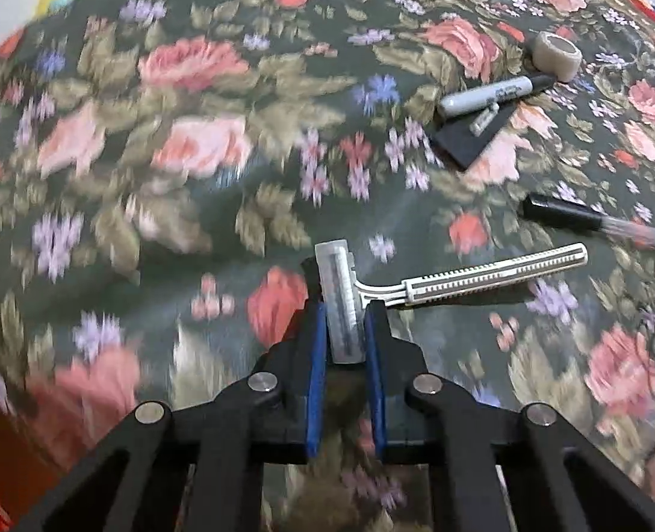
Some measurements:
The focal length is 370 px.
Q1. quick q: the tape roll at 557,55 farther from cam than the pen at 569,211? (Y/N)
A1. Y.

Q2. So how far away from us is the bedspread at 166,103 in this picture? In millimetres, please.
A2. The range from the camera to the bedspread at 166,103 is 130 millimetres.

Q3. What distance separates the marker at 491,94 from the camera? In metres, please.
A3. The distance between the lens and the marker at 491,94 is 0.171 metres.

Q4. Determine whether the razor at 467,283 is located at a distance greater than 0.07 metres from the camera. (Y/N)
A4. Y.

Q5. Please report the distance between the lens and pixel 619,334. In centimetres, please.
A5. Relative to the camera, pixel 619,334 sits at a depth of 13.7 centimetres.

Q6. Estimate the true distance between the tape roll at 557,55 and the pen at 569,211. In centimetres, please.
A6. The segment joining the tape roll at 557,55 and the pen at 569,211 has a length of 13.5 centimetres.

